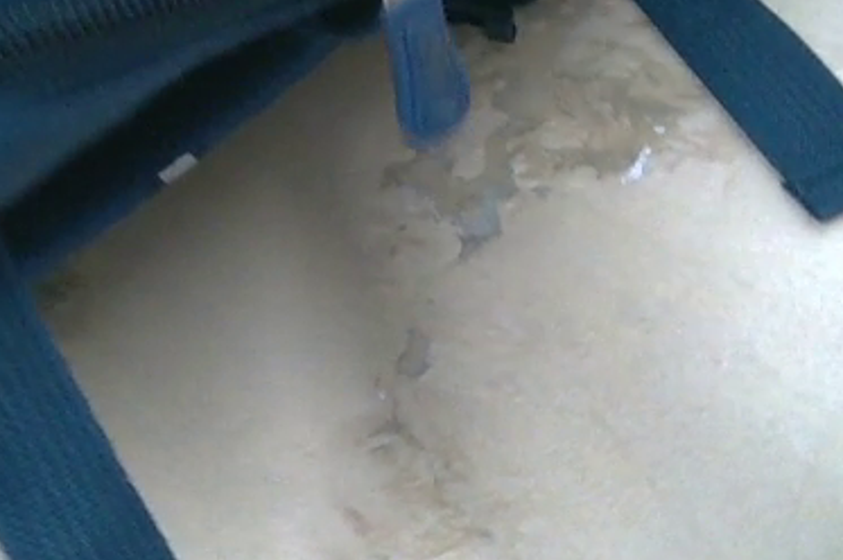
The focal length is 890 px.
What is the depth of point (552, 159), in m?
0.244
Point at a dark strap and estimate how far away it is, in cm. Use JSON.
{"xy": [828, 150], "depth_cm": 21.0}
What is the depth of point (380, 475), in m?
0.223
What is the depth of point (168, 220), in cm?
29.7
